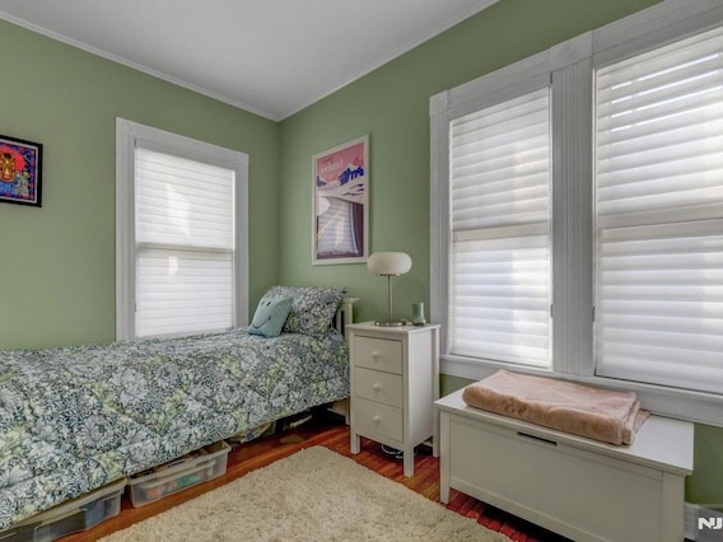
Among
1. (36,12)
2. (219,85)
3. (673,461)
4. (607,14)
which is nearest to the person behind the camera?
(673,461)

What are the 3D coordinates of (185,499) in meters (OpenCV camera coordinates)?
(-0.89, 1.16, 1.84)

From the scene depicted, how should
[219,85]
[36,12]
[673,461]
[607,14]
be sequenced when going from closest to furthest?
[673,461] < [607,14] < [36,12] < [219,85]

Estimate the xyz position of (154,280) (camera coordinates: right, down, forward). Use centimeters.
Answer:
(-162, 7, 286)

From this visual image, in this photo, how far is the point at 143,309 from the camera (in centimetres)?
279

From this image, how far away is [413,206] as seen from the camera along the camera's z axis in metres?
2.52

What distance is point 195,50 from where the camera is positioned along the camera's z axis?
8.45 ft

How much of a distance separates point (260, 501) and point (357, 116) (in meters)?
2.67

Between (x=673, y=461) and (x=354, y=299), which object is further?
(x=354, y=299)

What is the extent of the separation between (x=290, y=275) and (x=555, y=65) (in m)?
2.62

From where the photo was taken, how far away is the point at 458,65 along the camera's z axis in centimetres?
229

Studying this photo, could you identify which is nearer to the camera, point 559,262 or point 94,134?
point 559,262

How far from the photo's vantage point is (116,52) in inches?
103

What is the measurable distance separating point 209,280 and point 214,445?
4.88ft

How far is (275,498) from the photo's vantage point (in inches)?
71.1

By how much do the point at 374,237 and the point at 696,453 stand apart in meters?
2.10

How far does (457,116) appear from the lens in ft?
7.42

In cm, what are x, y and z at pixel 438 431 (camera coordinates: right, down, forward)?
(47, 98, 219)

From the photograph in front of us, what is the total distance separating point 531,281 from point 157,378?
2.05 meters

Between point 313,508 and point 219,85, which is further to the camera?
point 219,85

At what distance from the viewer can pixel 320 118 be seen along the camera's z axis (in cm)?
324

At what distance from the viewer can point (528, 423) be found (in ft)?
4.85

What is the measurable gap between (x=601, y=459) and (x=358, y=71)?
9.46 feet
